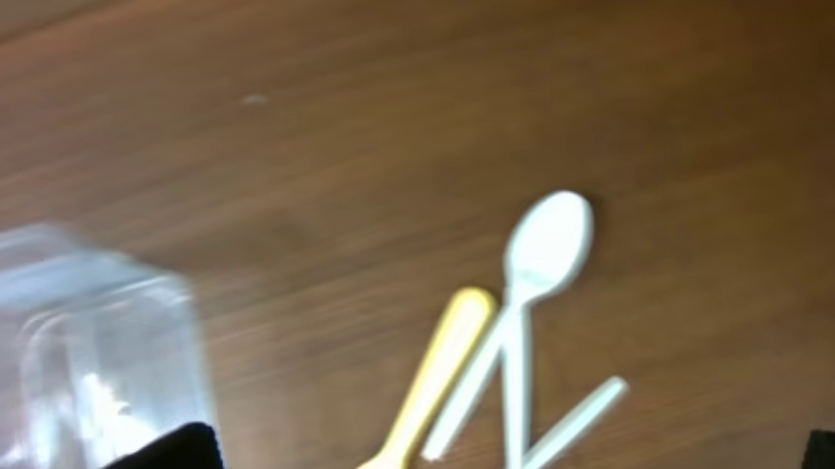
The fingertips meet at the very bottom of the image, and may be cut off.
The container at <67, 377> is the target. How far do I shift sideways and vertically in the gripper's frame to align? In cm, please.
Go 27 cm left and 16 cm down.

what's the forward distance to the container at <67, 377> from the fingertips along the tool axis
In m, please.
0.22 m from the fingertips.

